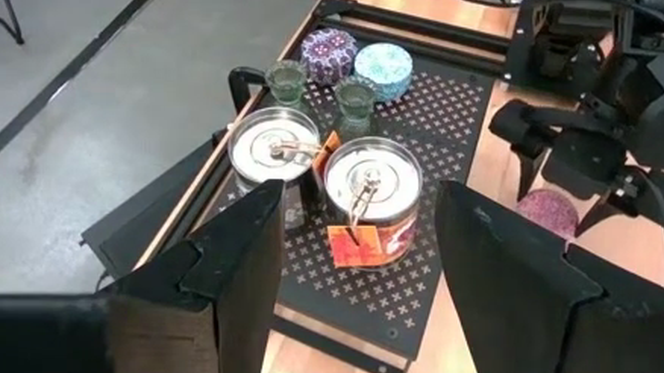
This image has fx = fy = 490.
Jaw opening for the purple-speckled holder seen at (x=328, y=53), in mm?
60 mm
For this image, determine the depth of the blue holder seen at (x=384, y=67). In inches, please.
20.7 in
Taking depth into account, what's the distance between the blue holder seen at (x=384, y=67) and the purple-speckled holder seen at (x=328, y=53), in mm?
64 mm
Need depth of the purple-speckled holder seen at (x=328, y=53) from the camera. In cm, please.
54.1 cm
